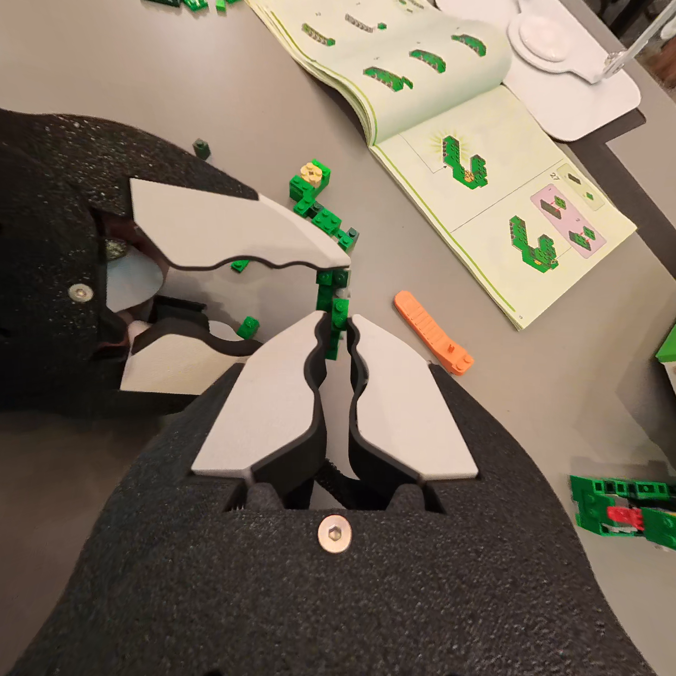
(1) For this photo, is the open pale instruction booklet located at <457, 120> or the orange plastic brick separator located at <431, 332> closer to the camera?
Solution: The orange plastic brick separator.
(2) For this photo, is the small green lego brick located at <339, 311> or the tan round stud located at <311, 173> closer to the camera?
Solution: The small green lego brick.
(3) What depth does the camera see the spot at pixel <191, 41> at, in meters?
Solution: 0.242 m.
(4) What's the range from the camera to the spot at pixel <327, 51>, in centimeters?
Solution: 26.0 cm.
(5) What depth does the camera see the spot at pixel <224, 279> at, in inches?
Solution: 7.8 in.
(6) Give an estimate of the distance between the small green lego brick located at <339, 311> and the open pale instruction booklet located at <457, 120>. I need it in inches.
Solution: 10.0 in.
